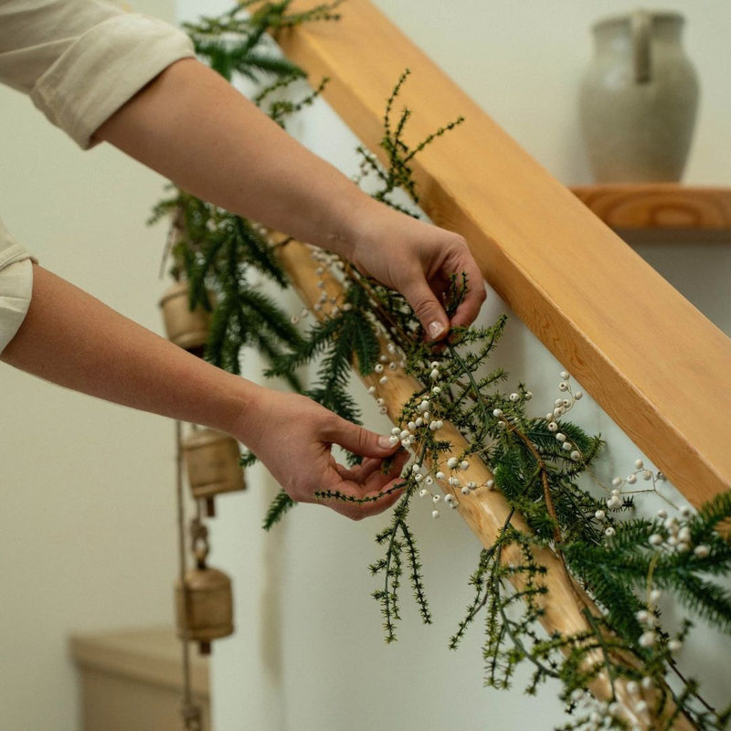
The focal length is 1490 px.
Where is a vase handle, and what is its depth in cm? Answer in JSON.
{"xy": [640, 46], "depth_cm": 174.9}
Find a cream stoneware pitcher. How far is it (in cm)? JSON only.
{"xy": [638, 100], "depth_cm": 176.1}
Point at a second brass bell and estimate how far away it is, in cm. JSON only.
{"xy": [213, 465], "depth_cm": 174.5}
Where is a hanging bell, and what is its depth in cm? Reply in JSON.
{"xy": [204, 607], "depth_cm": 180.1}
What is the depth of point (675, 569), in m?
1.054
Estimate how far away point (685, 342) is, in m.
1.205
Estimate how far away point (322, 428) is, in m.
1.255
